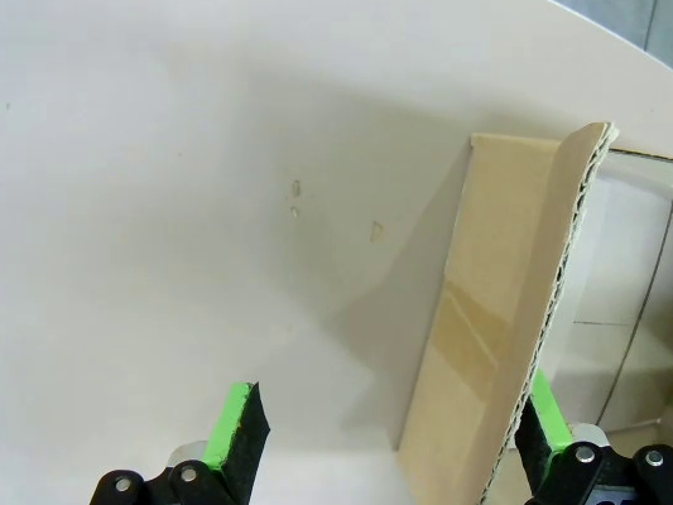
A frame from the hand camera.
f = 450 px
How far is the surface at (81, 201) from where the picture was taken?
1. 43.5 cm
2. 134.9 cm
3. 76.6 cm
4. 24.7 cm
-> 4. 24.7 cm
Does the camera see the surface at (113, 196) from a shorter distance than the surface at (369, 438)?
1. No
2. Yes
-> 2. Yes
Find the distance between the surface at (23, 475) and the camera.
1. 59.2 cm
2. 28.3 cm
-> 2. 28.3 cm
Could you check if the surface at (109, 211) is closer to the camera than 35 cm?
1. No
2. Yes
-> 2. Yes
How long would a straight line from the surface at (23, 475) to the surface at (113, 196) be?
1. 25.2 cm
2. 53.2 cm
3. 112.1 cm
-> 1. 25.2 cm
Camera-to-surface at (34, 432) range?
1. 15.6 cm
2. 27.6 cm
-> 2. 27.6 cm
